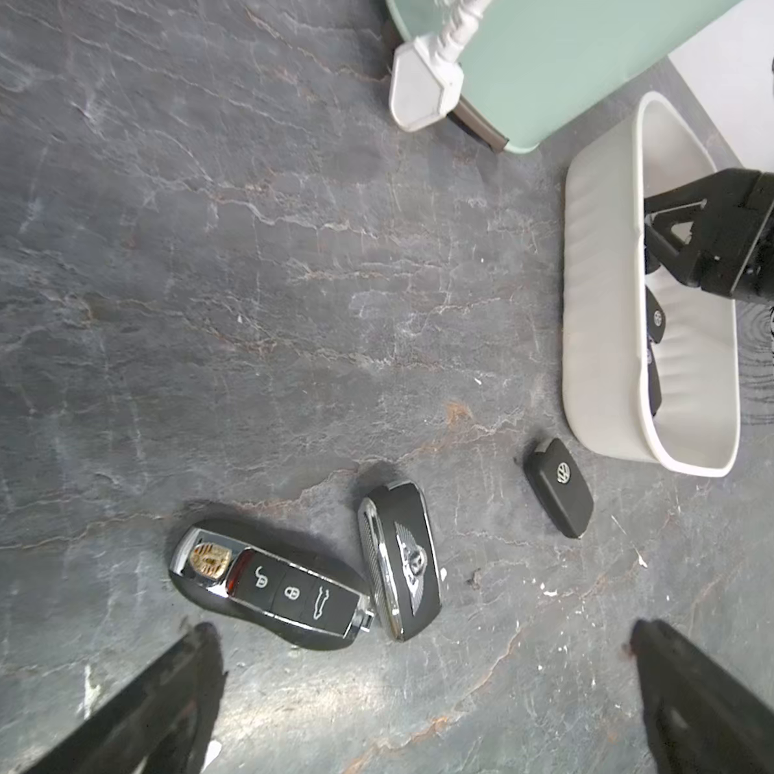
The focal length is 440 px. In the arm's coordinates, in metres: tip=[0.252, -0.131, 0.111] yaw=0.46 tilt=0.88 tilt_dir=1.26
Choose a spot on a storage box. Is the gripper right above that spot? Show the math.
Storage box: at (597, 302)
Where the gripper would land: (276, 562)
Gap right in the picture: about 0.200 m
Gap up in the picture: about 0.126 m
Picture right, in the arm's axes = (cos(yaw), sin(yaw)) = (cos(0.46), sin(0.46)) = (0.896, 0.444)
Picture up, in the arm's axes = (-sin(yaw), cos(yaw)) = (-0.444, 0.896)
Move = gap right * picture right + gap up * picture up = 0.200 * (0.896, 0.444) + 0.126 * (-0.444, 0.896) = (0.123, 0.202) m
Goal = tip + move = (0.252, -0.131) + (0.123, 0.202) = (0.375, 0.071) m
Distance to move = sqrt(0.123^2 + 0.202^2) = 0.237 m
Lined up (within 0.02 m)? 0.237 >= 0.02, so no
